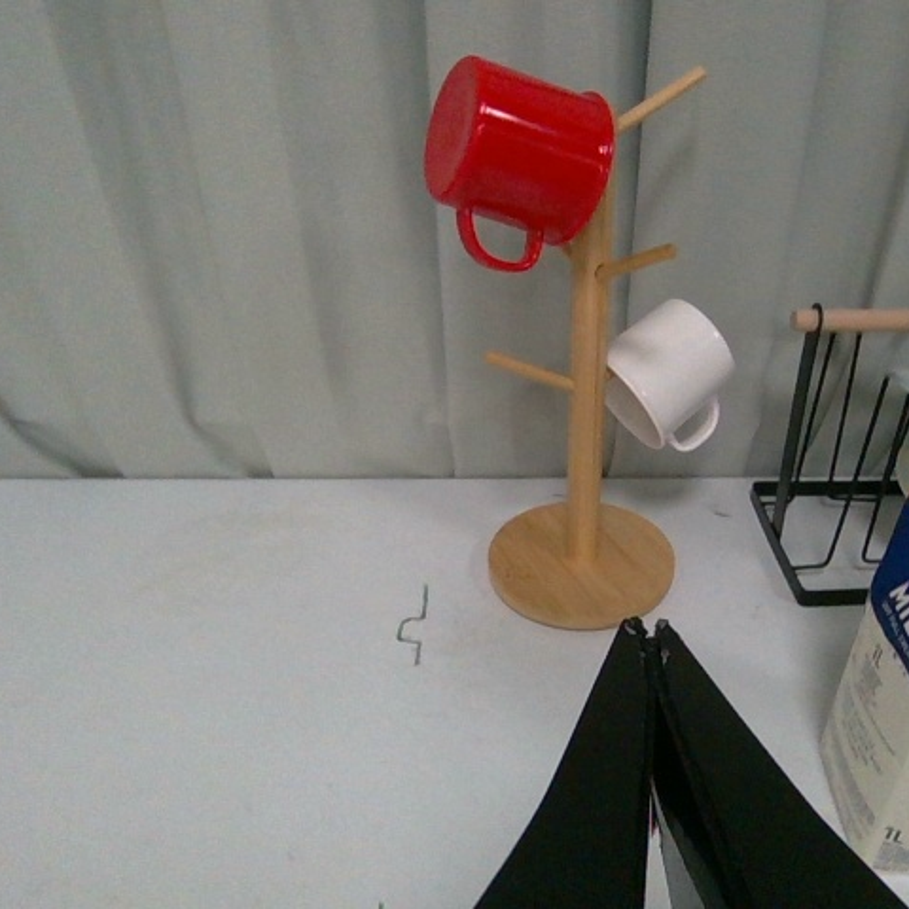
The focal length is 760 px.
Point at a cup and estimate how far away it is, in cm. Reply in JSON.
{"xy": [517, 152], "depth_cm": 33.9}
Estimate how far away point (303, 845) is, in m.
0.353
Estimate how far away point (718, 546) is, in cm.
55.0
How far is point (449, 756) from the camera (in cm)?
39.5
